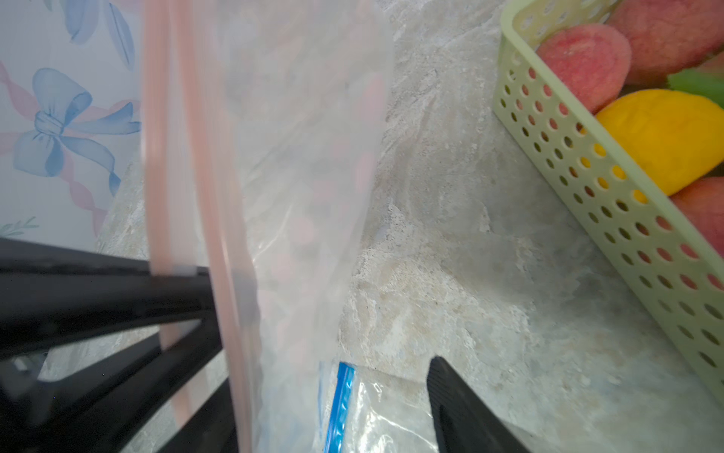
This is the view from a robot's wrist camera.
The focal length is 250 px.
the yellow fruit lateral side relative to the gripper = Right
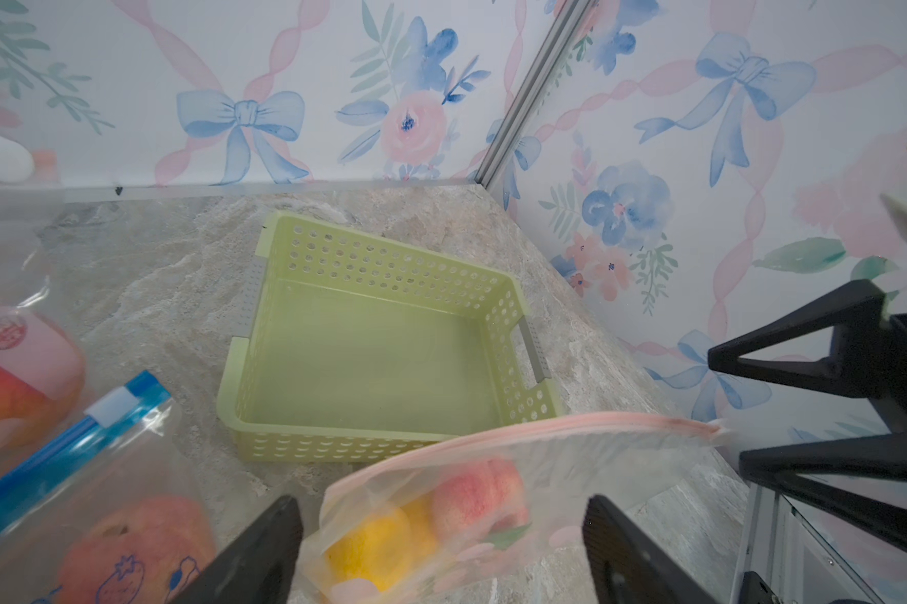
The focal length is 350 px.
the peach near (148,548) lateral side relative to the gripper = Left
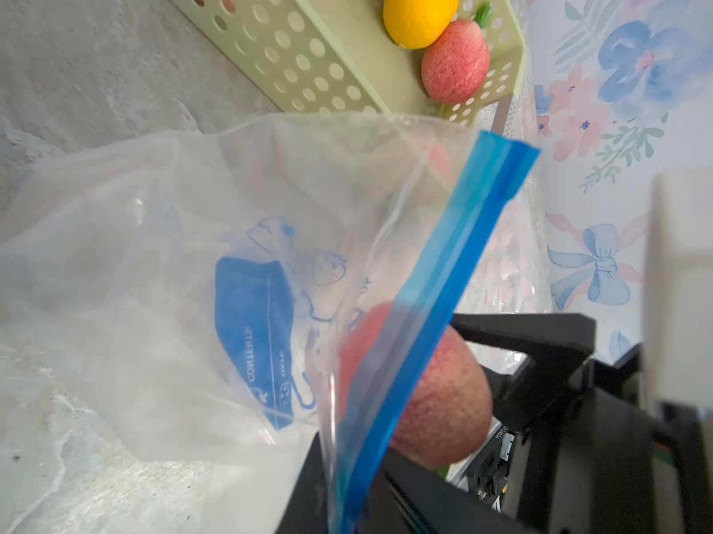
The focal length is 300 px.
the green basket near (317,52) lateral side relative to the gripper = Left
